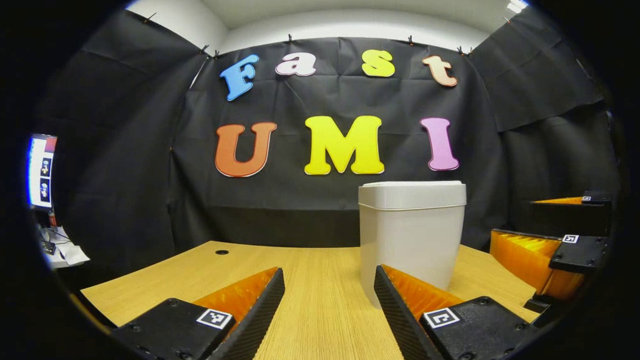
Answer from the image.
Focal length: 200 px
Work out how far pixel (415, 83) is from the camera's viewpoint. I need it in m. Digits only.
0.839
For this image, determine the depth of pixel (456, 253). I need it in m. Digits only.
0.284
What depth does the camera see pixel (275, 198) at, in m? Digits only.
0.785
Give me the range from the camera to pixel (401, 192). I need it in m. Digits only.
0.286
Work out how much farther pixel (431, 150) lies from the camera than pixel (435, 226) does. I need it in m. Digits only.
0.487
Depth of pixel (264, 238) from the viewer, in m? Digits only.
0.765
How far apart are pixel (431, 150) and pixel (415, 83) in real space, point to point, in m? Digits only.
0.426
